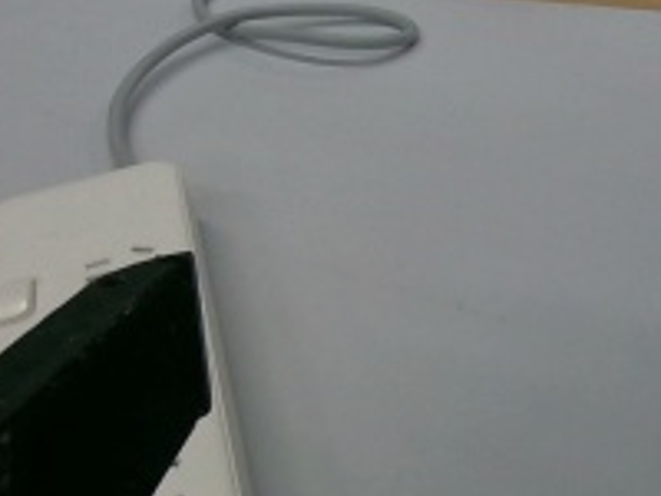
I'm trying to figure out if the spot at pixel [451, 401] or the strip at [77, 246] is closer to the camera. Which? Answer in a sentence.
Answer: In the comparison between the spot at pixel [451, 401] and the strip at [77, 246], the closer to the camera is the spot at pixel [451, 401].
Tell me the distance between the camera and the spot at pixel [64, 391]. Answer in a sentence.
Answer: Judging by eye, the spot at pixel [64, 391] is 7.3 cm from the camera.
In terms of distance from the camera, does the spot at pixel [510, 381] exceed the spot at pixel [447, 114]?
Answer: Nope.
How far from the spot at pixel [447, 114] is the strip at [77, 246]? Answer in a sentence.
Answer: Between the strip at [77, 246] and the spot at pixel [447, 114], the distance is 16.5 cm.
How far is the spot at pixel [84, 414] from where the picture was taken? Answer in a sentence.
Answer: The z-distance from the camera to the spot at pixel [84, 414] is 7.5 cm.
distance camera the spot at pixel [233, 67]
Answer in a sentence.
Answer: The spot at pixel [233, 67] lies at roughly 39.2 cm from the camera.
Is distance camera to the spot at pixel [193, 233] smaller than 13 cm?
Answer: Nope.
